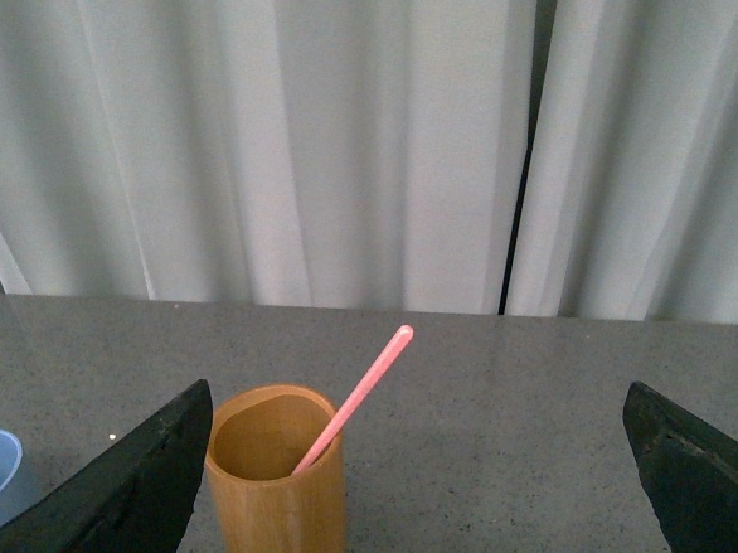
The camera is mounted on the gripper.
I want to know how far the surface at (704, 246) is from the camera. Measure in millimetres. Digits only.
619

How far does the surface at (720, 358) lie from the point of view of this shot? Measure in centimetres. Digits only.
56.5

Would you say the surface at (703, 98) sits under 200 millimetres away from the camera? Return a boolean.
False

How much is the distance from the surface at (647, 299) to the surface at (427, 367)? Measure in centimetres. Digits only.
29.9

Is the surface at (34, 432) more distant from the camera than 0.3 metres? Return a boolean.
True

